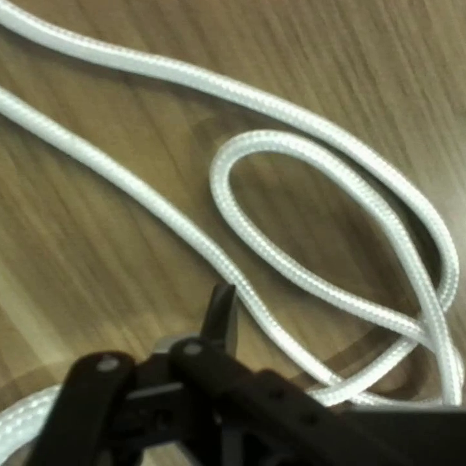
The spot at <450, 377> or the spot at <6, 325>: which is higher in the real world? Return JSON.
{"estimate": "spot at <450, 377>"}
